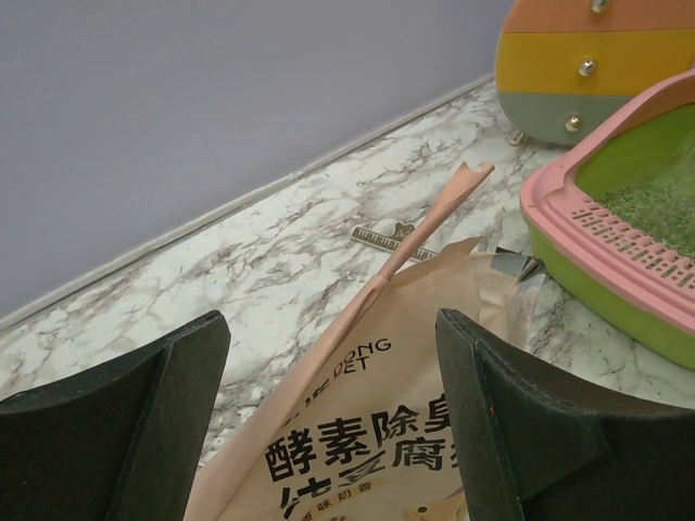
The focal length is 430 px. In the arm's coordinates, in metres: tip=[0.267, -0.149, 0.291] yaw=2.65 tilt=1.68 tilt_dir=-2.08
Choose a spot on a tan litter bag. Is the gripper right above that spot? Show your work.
Tan litter bag: at (349, 442)
Where the gripper would land: (360, 414)
Offset right in the image ≈ -0.007 m
Offset up in the image ≈ -0.007 m
Image right, in the arm's axes = (cos(yaw), sin(yaw)) = (cos(2.65), sin(2.65)) = (-0.882, 0.472)
Image up, in the arm's axes = (-sin(yaw), cos(yaw)) = (-0.472, -0.882)
Move = offset right × image right + offset up × image up = -0.007 × (-0.882, 0.472) + (-0.007) × (-0.472, -0.882) = (0.009, 0.003) m
New position = tip + move = (0.267, -0.149) + (0.009, 0.003) = (0.276, -0.146) m
Length of the move = √(0.009² + 0.003²) = 0.009 m
Lined up (within 0.02 m)? 0.009 < 0.02, so yes
